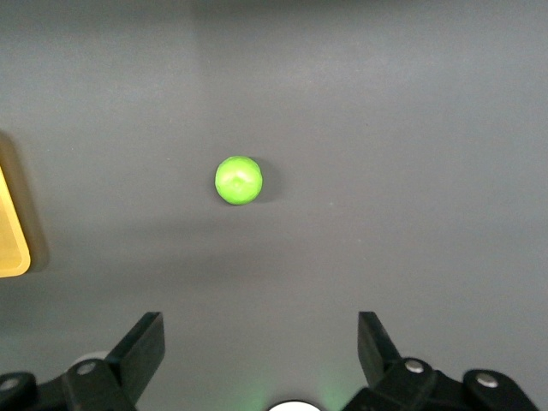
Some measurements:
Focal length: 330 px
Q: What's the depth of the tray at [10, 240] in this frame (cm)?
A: 59.4 centimetres.
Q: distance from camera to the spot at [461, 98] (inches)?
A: 21.2 inches.
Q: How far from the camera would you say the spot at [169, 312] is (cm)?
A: 64.5 centimetres.
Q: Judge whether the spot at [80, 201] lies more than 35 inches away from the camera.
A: Nope.
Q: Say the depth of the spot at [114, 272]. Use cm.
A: 62.3 centimetres.
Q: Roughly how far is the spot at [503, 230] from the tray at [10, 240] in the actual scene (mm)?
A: 896 millimetres.
